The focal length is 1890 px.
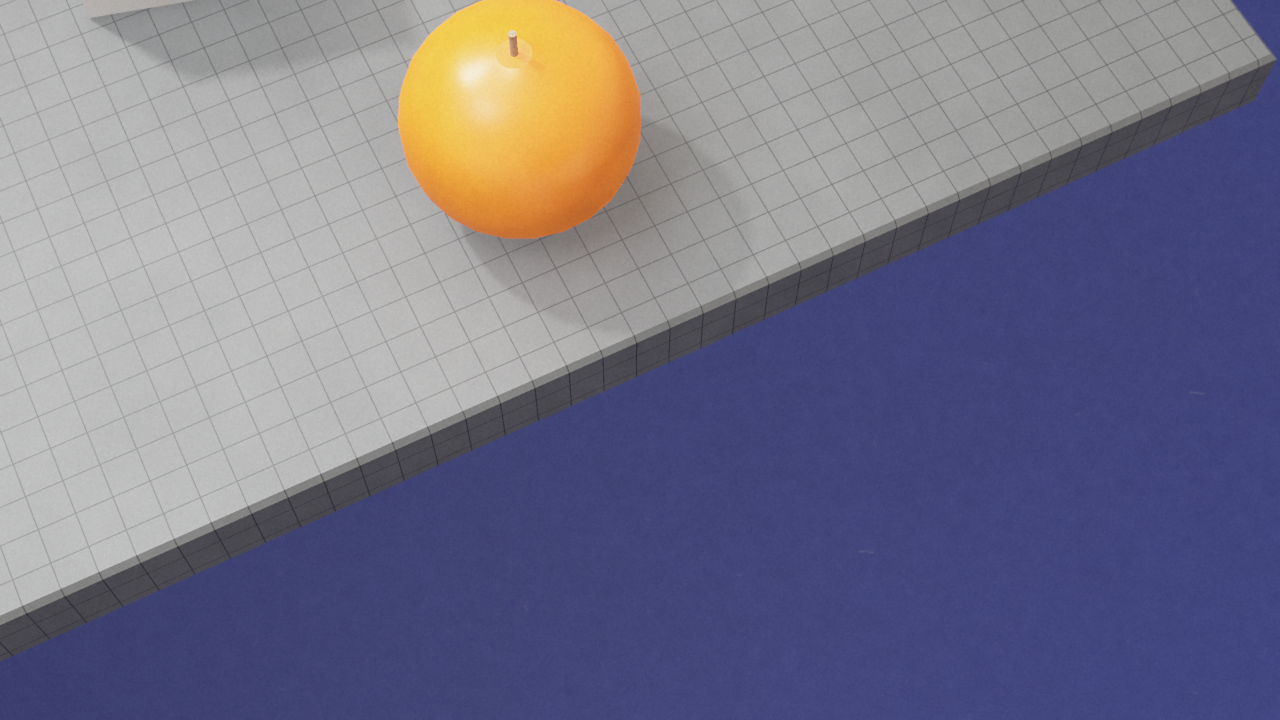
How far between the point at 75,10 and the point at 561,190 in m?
0.208

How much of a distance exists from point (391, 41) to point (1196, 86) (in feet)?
0.921

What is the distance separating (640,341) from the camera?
0.614m

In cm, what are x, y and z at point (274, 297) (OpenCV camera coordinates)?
(-12.0, -2.0, 61.8)

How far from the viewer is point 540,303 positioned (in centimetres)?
61.8

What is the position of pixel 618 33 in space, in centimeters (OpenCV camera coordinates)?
(-0.8, -11.5, 66.4)

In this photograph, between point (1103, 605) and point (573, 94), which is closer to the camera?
point (573, 94)

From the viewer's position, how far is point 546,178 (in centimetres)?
57.6

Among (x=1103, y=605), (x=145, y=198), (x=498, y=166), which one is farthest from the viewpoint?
(x=1103, y=605)

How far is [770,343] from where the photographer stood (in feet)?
4.813

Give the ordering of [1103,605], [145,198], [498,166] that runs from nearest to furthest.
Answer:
[498,166] → [145,198] → [1103,605]

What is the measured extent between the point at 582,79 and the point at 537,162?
29mm

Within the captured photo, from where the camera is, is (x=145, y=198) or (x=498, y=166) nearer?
(x=498, y=166)

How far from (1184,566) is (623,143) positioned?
92.3 centimetres

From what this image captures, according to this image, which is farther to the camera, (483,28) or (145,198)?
(145,198)

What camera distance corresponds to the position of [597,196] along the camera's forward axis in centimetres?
59.3

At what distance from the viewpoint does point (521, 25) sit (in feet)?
1.902

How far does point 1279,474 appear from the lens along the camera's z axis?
1421 mm

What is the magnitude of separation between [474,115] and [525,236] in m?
0.048

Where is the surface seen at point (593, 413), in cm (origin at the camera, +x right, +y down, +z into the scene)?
(-3.5, 4.1, 144.1)

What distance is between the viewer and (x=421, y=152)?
584 mm

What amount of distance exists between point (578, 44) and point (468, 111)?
41 millimetres

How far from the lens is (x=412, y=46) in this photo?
661 millimetres
